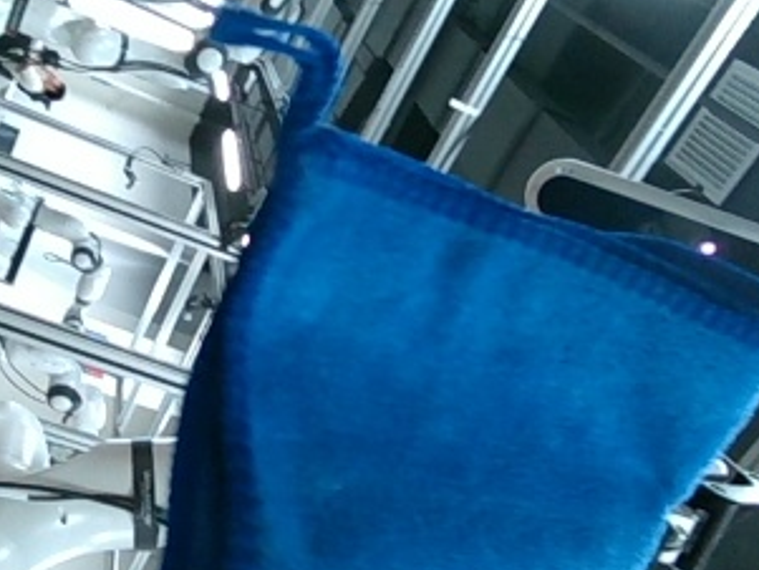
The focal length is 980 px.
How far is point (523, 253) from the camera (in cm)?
19.9
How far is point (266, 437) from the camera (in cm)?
19.5
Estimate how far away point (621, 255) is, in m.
0.204
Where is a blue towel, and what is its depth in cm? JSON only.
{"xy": [460, 397], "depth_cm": 20.2}
